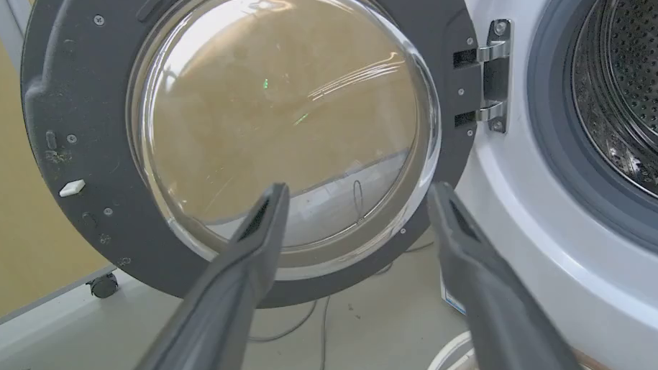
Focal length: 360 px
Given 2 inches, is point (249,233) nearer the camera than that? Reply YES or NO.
NO
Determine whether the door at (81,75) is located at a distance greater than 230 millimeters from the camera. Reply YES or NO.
YES
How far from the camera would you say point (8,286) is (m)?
0.835 meters from the camera.
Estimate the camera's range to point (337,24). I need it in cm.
Somewhere near 32.1 centimeters.
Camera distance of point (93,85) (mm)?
Its depth is about 312 millimeters.
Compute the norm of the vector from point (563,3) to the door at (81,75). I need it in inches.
That's roughly 18.3 inches.
